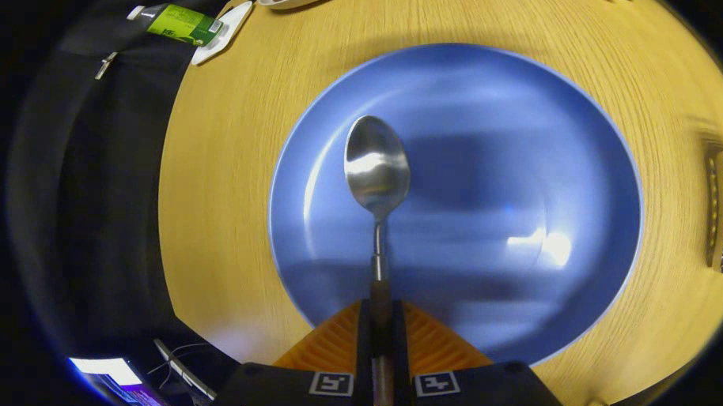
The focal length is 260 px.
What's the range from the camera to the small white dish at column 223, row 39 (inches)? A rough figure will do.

11

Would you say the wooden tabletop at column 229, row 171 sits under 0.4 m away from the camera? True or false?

True.

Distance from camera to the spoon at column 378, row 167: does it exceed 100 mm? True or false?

True.

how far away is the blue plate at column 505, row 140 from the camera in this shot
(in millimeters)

117

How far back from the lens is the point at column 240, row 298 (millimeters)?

219

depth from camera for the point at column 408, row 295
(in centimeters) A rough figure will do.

14

